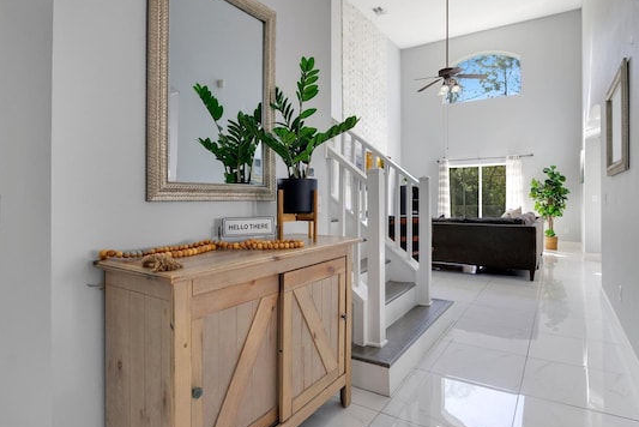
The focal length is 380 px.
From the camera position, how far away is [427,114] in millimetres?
9321

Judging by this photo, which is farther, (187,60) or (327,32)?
(327,32)

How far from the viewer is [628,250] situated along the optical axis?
2569 mm

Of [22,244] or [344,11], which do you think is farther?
[344,11]

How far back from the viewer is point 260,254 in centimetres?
146

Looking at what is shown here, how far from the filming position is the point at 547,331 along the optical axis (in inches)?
121

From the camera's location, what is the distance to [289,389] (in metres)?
1.56

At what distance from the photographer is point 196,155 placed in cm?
174

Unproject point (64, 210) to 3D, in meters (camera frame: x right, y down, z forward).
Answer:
(-0.85, -0.01, 1.26)

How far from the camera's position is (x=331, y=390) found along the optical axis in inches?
72.2

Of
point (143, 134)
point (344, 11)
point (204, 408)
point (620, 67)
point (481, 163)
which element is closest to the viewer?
point (204, 408)

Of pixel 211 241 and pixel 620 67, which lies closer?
pixel 211 241

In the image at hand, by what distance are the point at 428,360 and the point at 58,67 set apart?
2.51 metres

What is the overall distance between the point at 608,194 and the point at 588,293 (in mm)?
1353

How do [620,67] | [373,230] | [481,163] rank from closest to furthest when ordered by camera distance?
[373,230] → [620,67] → [481,163]

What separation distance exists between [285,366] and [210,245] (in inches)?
23.0

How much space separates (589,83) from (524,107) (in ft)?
8.84

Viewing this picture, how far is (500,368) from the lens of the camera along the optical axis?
2430 millimetres

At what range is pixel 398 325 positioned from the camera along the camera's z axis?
2.72 metres

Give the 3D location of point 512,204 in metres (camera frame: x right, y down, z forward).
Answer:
(4.15, -0.19, 8.31)

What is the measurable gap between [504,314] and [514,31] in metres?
7.32

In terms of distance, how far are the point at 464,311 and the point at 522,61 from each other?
22.9 feet

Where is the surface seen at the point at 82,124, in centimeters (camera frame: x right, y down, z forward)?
(-81, -30, 130)
